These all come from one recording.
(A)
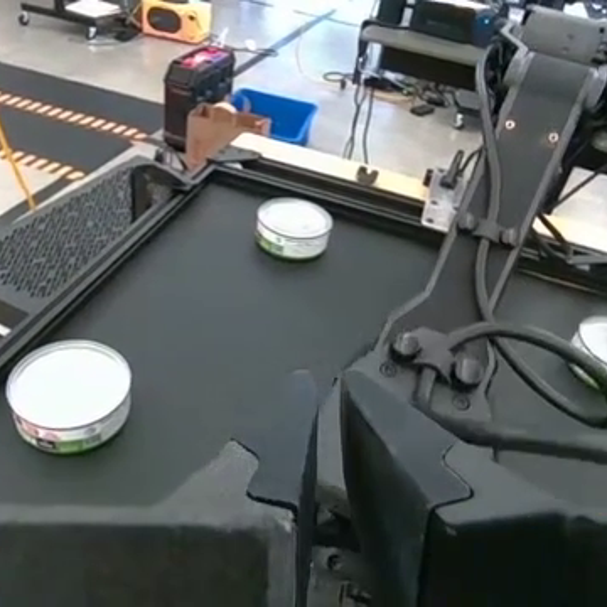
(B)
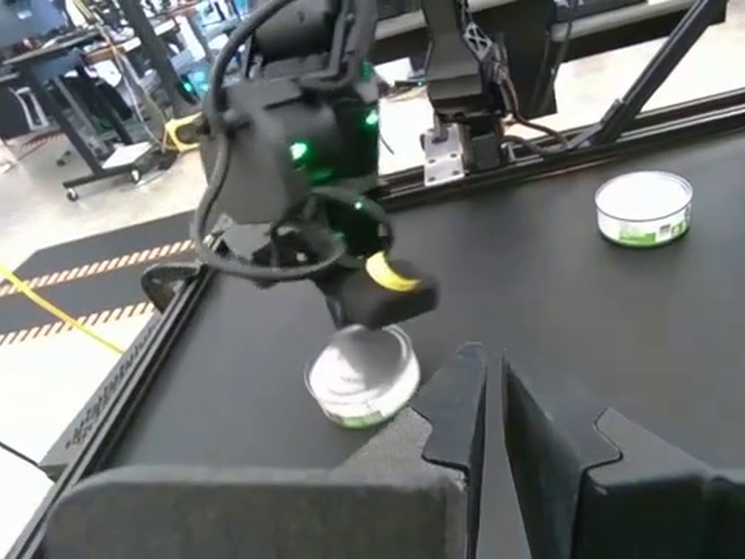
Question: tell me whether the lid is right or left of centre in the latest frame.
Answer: right

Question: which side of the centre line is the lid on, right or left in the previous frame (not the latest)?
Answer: left

